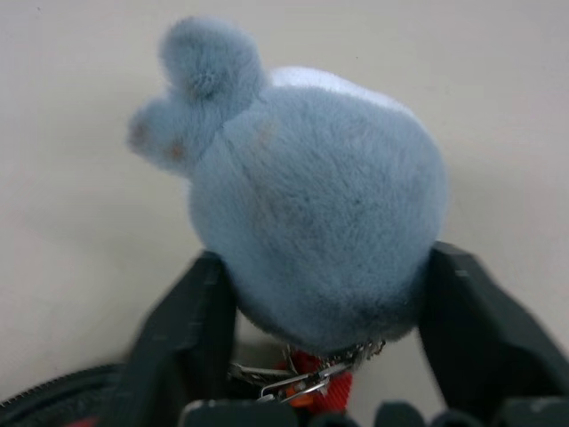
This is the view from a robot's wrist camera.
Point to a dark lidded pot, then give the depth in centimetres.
I can't find the dark lidded pot in this picture.

Please tell me the depth of the grey plush charm @ x=303, y=205 as seen from the camera. Answer in a sentence.
From the lens, the grey plush charm @ x=303, y=205 is about 7.2 cm away.

